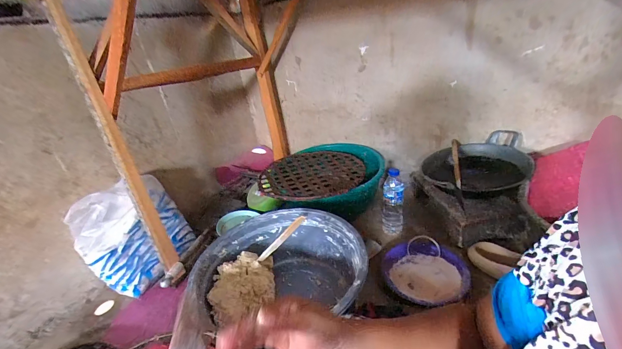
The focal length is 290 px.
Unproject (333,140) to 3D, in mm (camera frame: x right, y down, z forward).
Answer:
(104, -156, 1303)

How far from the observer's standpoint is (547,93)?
0.865 meters

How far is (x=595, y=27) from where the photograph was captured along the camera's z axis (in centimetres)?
75.1

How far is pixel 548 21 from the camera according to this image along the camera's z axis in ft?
2.548

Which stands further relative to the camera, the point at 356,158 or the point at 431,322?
the point at 356,158

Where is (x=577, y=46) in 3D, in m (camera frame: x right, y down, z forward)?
(0.732, -0.354, 0.784)

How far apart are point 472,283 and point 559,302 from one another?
556mm

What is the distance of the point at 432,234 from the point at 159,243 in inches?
32.02

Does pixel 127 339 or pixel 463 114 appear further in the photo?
pixel 463 114

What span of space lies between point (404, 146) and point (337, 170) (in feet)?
1.001

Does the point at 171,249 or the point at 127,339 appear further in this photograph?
the point at 171,249

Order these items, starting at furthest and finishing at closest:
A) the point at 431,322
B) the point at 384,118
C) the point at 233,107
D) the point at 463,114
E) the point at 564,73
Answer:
the point at 233,107
the point at 384,118
the point at 463,114
the point at 564,73
the point at 431,322

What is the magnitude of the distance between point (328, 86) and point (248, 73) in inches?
13.49

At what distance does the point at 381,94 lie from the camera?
3.615 feet

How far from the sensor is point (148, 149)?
101.3 centimetres

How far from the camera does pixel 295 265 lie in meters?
0.890

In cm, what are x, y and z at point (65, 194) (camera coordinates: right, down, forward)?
(-69.1, 5.5, 80.6)

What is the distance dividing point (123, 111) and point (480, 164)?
1.158 m

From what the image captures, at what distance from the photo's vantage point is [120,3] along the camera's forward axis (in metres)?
0.518

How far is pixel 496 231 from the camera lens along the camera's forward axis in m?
0.835

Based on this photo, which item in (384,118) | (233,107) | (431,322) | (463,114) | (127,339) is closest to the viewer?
(431,322)

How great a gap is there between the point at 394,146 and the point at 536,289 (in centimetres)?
96.2

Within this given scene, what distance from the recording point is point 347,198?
38.06 inches
